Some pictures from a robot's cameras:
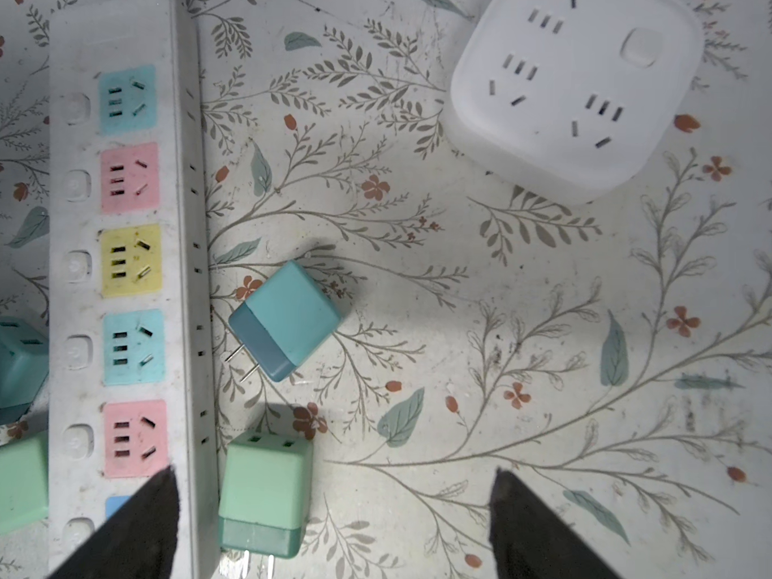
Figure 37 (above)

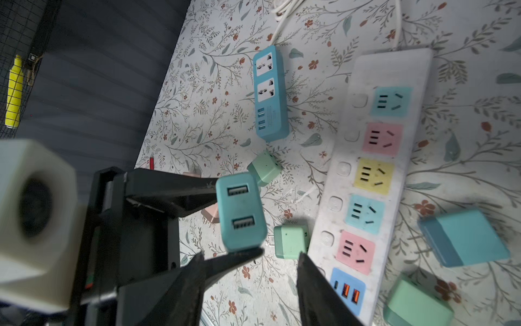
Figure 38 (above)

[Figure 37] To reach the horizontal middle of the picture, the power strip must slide right.
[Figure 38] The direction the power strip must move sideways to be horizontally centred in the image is left.
